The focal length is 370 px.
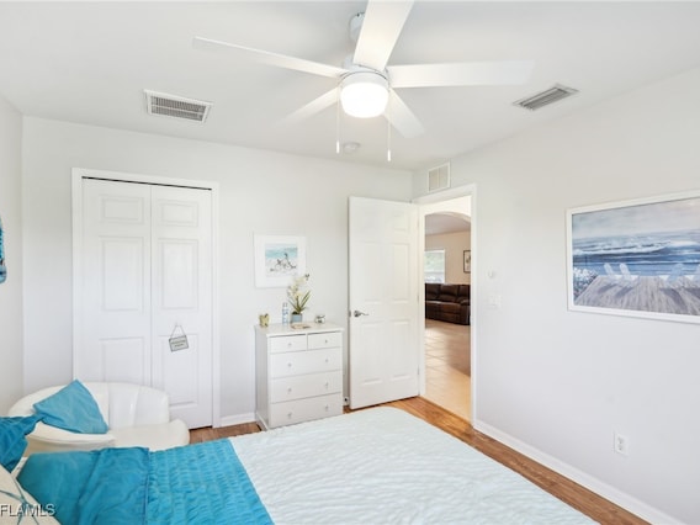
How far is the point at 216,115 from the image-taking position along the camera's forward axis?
2725 millimetres

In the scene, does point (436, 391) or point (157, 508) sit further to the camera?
point (436, 391)

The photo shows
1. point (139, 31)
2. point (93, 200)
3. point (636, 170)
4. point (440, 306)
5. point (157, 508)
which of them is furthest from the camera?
point (440, 306)

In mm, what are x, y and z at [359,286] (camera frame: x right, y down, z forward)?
(100, 243, 3800)

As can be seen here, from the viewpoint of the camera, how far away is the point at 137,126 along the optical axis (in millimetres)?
2956

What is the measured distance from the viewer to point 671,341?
2006mm

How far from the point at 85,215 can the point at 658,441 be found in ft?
13.5

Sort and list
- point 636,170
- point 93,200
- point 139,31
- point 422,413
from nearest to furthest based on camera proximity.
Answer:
point 139,31 < point 636,170 < point 93,200 < point 422,413

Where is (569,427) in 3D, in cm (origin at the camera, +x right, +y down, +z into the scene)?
(152, 113, 251)

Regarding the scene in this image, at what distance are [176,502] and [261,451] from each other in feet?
1.39

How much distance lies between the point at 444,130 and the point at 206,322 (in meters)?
2.56

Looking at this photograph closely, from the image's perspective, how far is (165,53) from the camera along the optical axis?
1.95 meters

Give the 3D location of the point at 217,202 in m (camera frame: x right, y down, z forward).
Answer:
(-1.16, -0.53, 3.34)

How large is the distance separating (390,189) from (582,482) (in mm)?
3052

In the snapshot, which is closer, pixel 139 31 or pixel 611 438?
pixel 139 31

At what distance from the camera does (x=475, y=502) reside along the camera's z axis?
1286mm

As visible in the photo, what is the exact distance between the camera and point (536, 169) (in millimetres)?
2774

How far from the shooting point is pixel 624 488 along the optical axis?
7.21 ft

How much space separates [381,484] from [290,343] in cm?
188

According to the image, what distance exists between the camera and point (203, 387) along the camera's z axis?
3.30 m

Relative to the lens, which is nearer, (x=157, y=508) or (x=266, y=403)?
(x=157, y=508)

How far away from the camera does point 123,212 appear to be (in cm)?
306

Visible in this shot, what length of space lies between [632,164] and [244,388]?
3.43 metres
